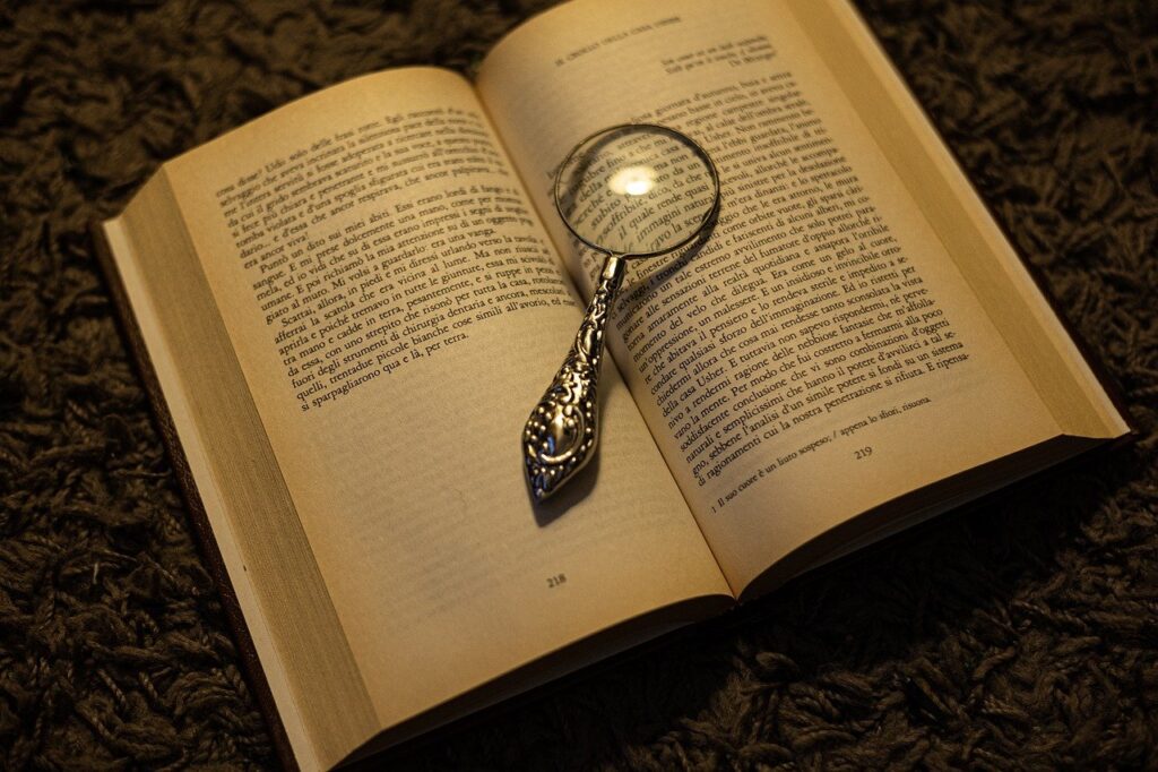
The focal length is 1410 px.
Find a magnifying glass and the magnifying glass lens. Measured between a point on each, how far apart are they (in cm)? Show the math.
Magnifying glass: at (623, 228), depth ≈ 42.4 cm
Magnifying glass lens: at (636, 190), depth ≈ 42.9 cm
Difference in the image plane ≈ 1.2 cm
Depth difference = 42.9 - 42.4 = 0.5 cm
Distance = √(difference in the image plane² + depth difference²) = √(1.2² + 0.5²) = 1.3 cm
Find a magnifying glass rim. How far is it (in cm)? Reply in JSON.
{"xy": [663, 130], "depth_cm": 43.2}
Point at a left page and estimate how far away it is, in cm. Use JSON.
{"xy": [424, 388], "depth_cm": 40.1}
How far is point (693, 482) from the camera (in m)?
0.40
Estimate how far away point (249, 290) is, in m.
0.42
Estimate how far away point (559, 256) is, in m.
0.44
